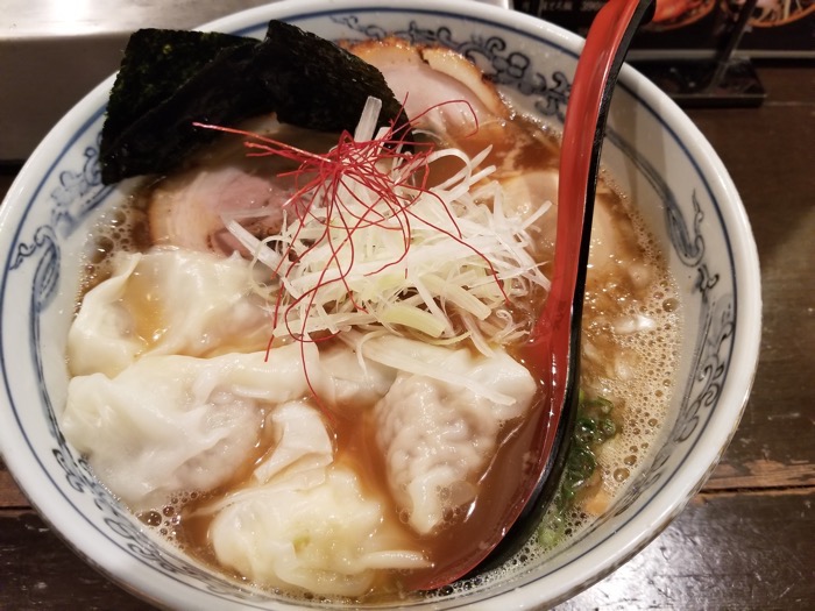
Let me know the depth of the red chili thread located at column 328, row 200. (in cm) Leave out the unit.
Answer: 26.0
How far off is the toasted seaweed located at column 228, row 91 from whoever took this picture, in cm? Leave out the unit.
Answer: 26.3
Tell me the distance from the viewpoint to the shredded white leek located at column 401, row 249. (in cm) Leave out the unit.
Answer: 25.0
So is the spot at column 112, row 198 further from the camera than 10 cm, would you say?
Answer: Yep
Tell me how far into the scene the spot at column 123, row 292 sits, measured from the camera. (in cm) Leave out the unit.
Answer: 25.7
